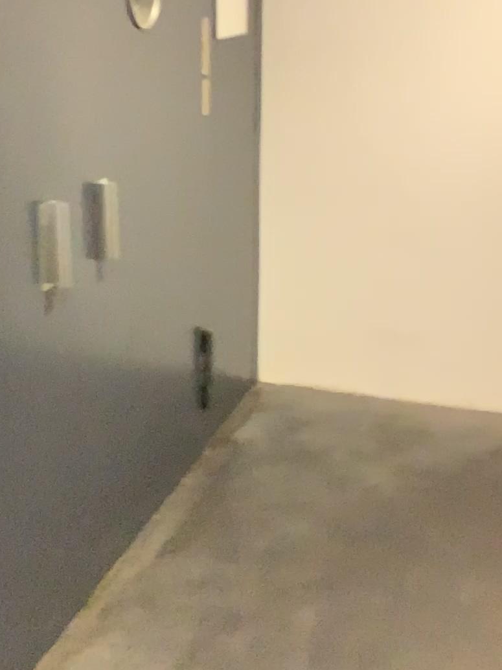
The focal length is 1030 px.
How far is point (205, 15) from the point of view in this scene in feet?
10.3

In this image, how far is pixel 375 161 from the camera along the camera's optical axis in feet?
12.3

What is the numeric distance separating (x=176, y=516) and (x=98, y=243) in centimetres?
98

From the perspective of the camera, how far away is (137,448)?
2.98 meters

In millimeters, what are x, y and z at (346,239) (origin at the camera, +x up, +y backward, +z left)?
(359, -3876, -356)

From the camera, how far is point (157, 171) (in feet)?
9.53

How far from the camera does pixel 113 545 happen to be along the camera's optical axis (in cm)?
287

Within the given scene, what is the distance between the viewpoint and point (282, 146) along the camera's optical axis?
3.78 m

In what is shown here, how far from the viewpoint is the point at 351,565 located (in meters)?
2.92

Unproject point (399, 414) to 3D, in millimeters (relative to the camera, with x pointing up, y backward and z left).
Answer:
(-290, -3891, -546)

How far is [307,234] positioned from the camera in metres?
3.90

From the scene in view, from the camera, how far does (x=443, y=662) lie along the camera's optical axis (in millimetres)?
2537

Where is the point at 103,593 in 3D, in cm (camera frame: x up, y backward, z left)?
(-68, -275, 39)
